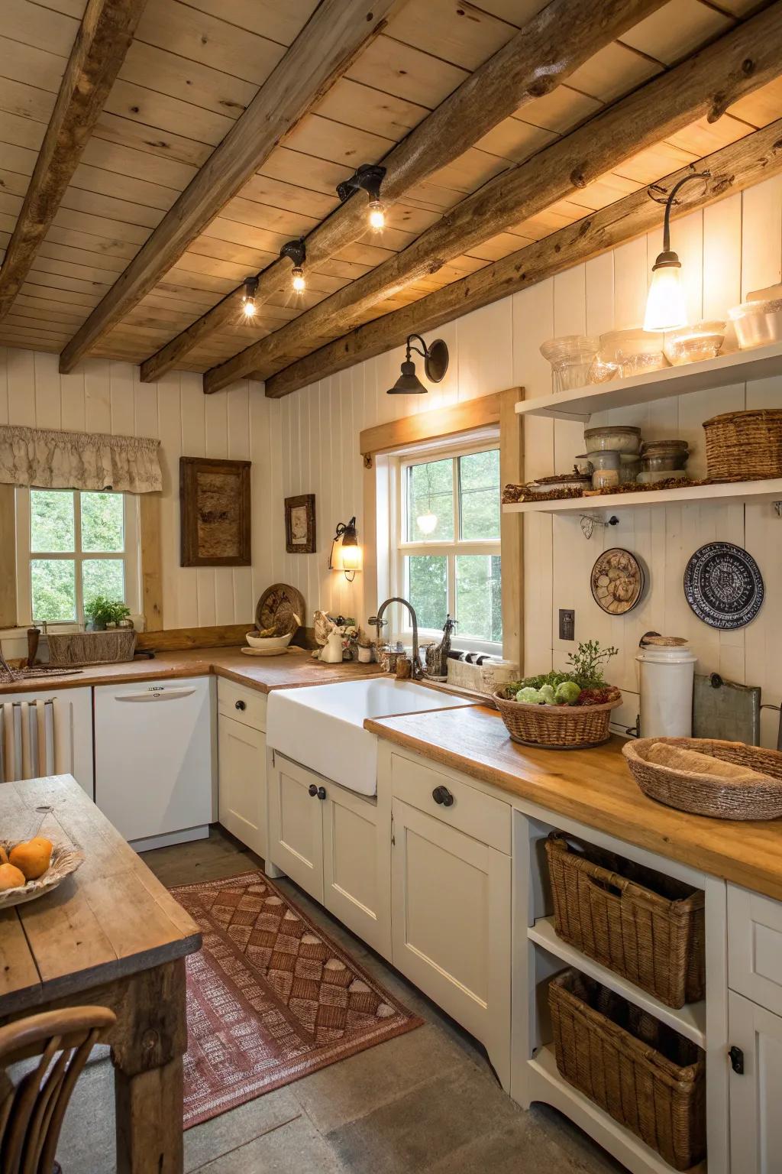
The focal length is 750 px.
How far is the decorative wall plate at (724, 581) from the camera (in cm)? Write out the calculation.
Opposite edges: (723, 541), (723, 631)
Real size ≈ 24.2 cm
Size in the image = 631 − 541 = 90 px
Distance from the camera = focal length × real size / size in the image = 750 × 24.2 / 90 = 201.7 cm
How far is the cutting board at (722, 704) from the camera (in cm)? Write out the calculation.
Opposite edges: (718, 673), (718, 739)
Real size ≈ 17.3 cm
Size in the image = 739 − 673 = 66 px
Distance from the camera = focal length × real size / size in the image = 750 × 17.3 / 66 = 196.6 cm
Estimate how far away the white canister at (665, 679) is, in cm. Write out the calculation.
Opposite edges: (663, 635), (663, 737)
Real size ≈ 27.6 cm
Size in the image = 737 − 635 = 102 px
Distance from the camera = focal length × real size / size in the image = 750 × 27.6 / 102 = 202.9 cm
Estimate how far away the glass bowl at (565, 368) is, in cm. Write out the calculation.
Opposite edges: (539, 351), (597, 351)
Real size ≈ 16.9 cm
Size in the image = 597 − 539 = 58 px
Distance from the camera = focal length × real size / size in the image = 750 × 16.9 / 58 = 218.5 cm
